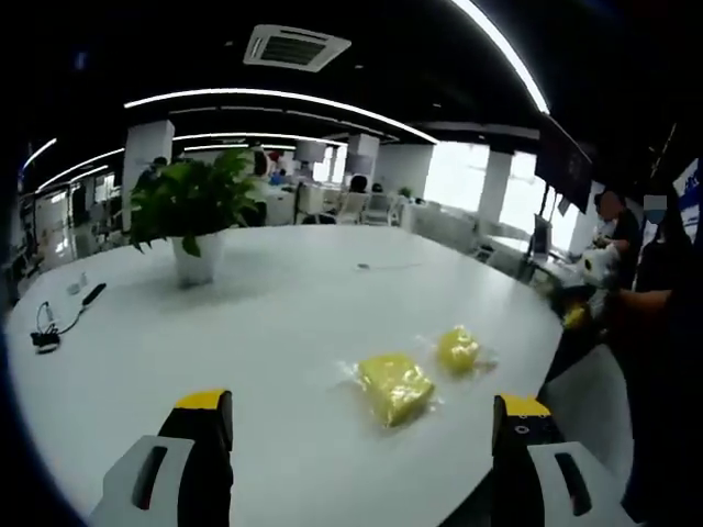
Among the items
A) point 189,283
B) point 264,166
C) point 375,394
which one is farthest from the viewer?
point 264,166

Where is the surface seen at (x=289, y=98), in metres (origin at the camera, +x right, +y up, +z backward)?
(-1.458, 3.718, -3.285)

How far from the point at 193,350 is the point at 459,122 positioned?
5182 millimetres

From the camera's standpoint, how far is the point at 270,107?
3.519m

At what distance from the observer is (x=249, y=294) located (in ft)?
1.554

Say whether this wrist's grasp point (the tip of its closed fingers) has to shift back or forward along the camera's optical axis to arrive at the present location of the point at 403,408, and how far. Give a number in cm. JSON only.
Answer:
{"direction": "forward", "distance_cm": 12.1}

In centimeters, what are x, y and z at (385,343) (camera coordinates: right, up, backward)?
(3.9, -10.1, -40.7)

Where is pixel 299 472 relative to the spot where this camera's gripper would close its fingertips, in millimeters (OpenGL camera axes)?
(-64, -142, -54)

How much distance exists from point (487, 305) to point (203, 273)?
2.526ft

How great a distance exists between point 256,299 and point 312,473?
373mm

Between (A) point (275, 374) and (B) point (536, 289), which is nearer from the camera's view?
(A) point (275, 374)

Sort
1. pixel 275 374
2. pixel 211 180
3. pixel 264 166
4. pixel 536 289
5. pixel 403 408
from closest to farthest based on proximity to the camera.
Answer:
pixel 403 408 → pixel 275 374 → pixel 211 180 → pixel 536 289 → pixel 264 166

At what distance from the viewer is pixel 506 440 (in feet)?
0.203

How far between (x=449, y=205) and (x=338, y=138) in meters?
3.984

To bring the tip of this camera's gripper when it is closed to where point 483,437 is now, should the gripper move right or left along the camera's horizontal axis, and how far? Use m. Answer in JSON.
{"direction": "right", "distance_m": 0.168}

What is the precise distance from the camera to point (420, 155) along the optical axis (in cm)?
516.0

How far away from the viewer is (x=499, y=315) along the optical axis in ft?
1.888

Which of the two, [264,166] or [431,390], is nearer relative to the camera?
[431,390]

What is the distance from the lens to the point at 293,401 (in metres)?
0.264

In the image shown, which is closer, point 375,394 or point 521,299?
point 375,394

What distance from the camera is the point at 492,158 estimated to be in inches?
154.74

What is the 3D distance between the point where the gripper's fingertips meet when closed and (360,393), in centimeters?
19.8

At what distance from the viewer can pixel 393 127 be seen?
489.1cm

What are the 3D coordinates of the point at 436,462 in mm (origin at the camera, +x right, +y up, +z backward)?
(86, -208, -207)

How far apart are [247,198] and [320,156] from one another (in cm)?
322.1

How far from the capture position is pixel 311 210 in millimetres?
2923

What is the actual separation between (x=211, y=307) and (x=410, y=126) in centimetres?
536.6
